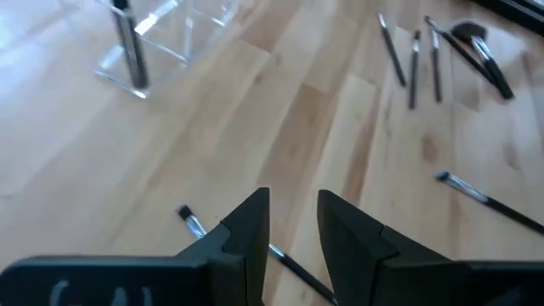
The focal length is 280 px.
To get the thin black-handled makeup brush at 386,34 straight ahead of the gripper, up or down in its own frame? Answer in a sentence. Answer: In the gripper's frame, the vertical direction toward the thin black-handled makeup brush at 386,34 is up.
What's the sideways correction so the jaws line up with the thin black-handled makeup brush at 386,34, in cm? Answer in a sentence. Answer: The lateral offset of the thin black-handled makeup brush at 386,34 from the gripper fingertips is 14.2 cm right.
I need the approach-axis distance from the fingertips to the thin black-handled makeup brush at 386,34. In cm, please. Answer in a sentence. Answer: Ignoring sideways offset, the thin black-handled makeup brush at 386,34 is ahead of the fingertips along the approach axis by 31.2 cm.
